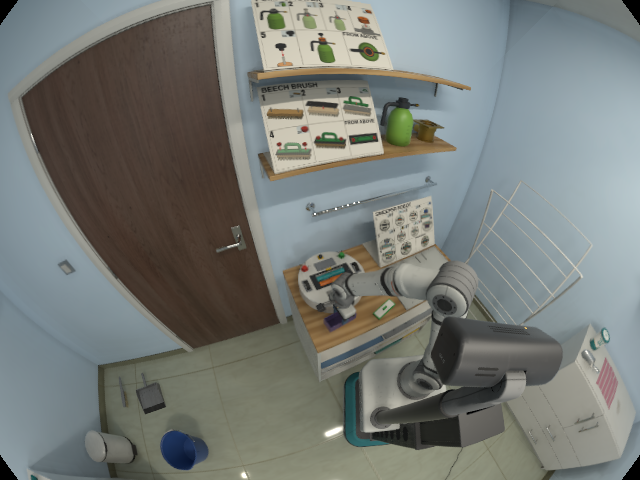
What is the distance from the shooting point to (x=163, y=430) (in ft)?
3.43

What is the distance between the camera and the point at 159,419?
110.2 centimetres

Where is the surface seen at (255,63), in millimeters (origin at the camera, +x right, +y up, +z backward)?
(-215, 587, -597)

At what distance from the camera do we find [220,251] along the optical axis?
1074 millimetres

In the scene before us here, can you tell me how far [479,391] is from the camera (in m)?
0.20

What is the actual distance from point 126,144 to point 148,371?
183.7 centimetres

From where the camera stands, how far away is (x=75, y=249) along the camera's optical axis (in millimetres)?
656

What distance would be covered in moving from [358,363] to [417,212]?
112.3 centimetres

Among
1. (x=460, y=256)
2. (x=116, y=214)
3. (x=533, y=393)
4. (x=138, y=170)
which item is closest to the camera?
(x=138, y=170)

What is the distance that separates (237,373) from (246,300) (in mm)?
636

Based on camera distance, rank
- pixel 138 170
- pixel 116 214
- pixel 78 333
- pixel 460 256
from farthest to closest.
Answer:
pixel 460 256 → pixel 78 333 → pixel 116 214 → pixel 138 170

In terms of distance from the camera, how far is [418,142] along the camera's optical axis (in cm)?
94.7

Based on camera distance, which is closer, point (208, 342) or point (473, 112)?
point (473, 112)

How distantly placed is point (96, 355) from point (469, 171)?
3430 millimetres

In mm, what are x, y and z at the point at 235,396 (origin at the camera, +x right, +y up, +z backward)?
(-615, -1138, -1346)

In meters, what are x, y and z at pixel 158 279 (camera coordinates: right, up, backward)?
(-0.849, -0.208, -1.006)

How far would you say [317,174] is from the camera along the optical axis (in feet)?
3.33

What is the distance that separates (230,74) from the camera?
58.0cm

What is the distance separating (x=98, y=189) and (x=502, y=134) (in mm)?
2288

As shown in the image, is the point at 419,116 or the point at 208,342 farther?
the point at 208,342

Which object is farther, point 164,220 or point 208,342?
point 208,342

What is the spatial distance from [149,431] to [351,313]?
6.243 ft

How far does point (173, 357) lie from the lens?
59.22 inches
